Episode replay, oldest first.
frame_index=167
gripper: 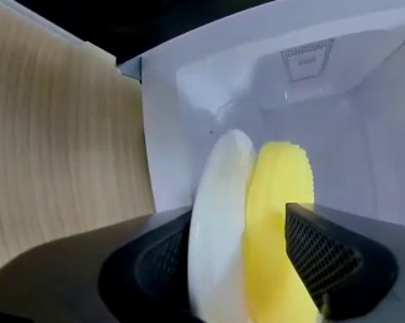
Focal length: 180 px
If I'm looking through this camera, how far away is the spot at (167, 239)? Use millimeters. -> 79 mm.
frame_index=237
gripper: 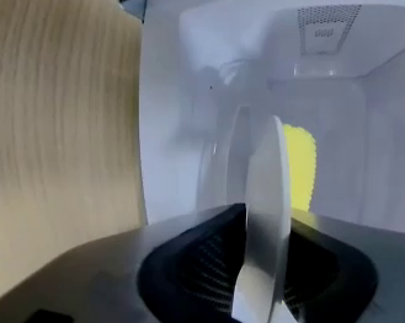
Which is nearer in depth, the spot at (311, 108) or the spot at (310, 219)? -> The spot at (310, 219).
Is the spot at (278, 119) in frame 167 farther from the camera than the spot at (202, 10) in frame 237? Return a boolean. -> True
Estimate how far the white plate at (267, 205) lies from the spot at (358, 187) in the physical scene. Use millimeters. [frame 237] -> 279 mm.
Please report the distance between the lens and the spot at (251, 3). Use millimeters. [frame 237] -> 68 mm.
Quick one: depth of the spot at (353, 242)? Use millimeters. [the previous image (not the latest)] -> 49 mm.
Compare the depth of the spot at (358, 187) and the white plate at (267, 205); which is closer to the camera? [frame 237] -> The white plate at (267, 205).
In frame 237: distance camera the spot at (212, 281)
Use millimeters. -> 95 mm.
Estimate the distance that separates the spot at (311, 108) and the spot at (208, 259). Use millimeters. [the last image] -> 271 mm.
